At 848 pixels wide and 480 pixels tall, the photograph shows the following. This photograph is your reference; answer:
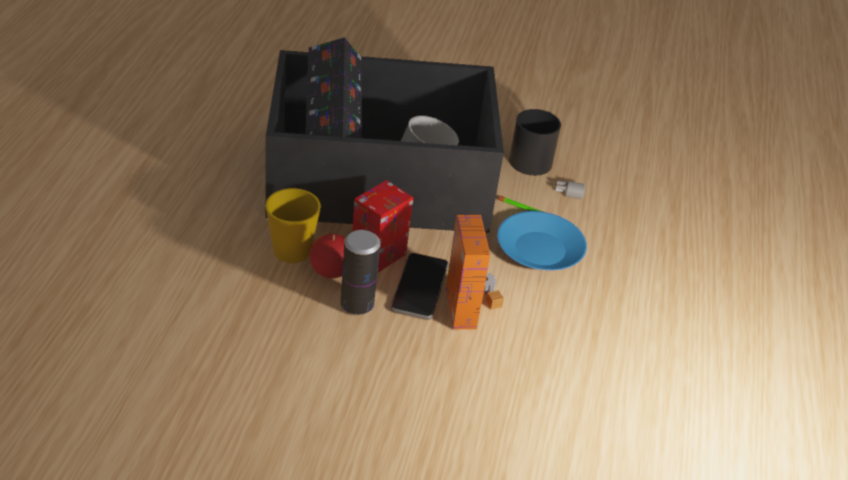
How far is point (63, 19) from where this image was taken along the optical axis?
2230 millimetres

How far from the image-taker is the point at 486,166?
5.747ft

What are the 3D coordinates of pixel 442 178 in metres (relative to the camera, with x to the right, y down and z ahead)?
(0.030, -0.100, 1.766)

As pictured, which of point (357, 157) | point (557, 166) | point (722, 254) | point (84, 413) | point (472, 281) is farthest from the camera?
point (557, 166)

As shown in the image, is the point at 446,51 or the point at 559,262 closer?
the point at 559,262

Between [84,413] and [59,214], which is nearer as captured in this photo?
[84,413]

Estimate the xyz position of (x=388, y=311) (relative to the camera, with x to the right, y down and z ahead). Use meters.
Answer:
(-0.055, 0.111, 1.678)

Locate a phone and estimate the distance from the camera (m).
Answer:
[420,286], 1.716 m

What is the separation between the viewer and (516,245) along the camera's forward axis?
5.975 ft

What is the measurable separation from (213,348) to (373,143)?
40.9cm

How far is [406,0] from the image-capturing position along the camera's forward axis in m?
2.433

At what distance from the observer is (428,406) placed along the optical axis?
60.67 inches

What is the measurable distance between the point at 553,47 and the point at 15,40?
1.109 metres

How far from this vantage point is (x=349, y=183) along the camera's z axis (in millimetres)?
1771

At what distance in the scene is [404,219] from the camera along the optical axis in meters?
1.718

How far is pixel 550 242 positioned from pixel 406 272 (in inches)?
10.48

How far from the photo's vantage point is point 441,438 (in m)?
1.500

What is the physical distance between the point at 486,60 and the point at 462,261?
31.66 inches

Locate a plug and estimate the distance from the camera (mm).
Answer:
(572,189), 1925 mm
